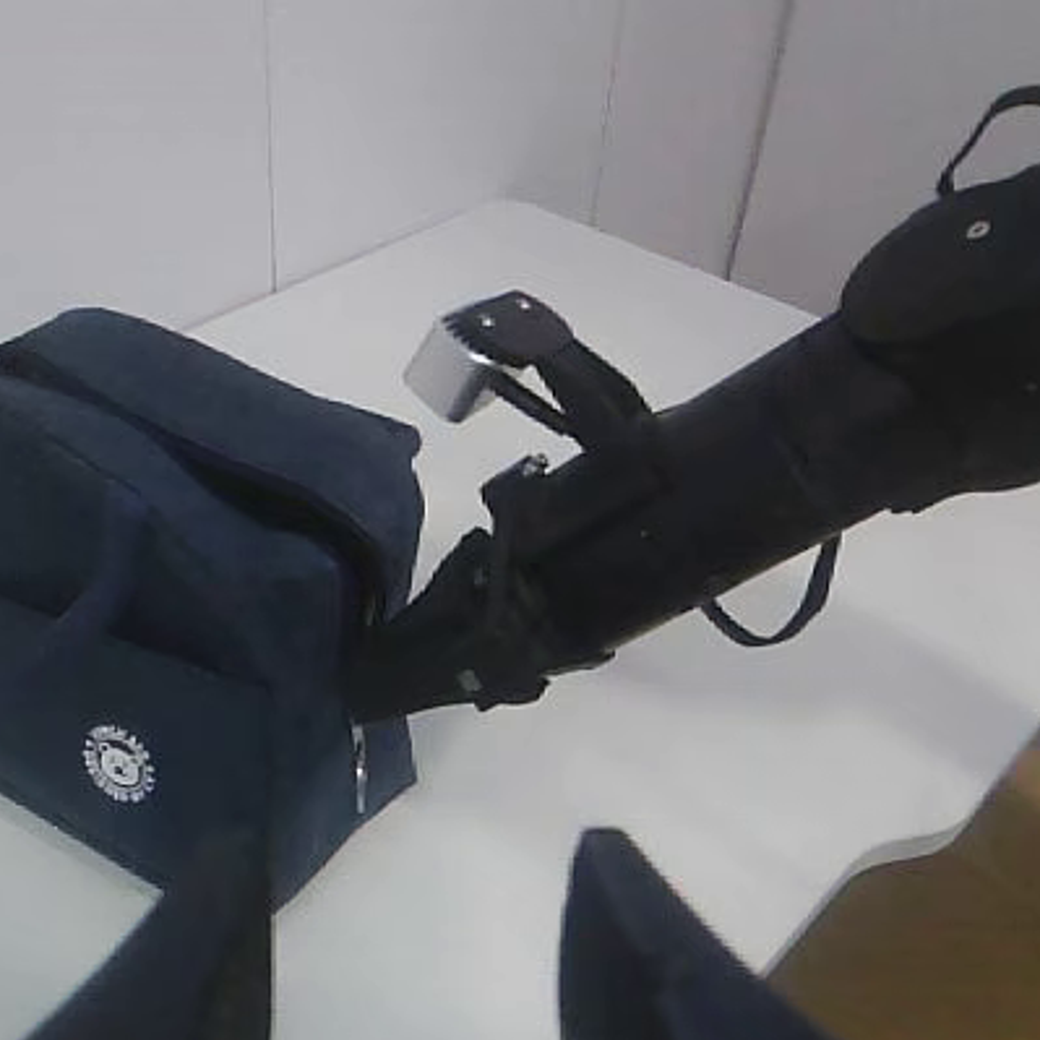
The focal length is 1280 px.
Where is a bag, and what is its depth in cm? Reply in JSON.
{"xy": [126, 553], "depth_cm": 43.0}
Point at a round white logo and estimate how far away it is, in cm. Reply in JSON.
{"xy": [115, 757], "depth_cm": 48.6}
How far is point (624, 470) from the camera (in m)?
0.421
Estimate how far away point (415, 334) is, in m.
0.901
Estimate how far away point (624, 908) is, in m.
0.101
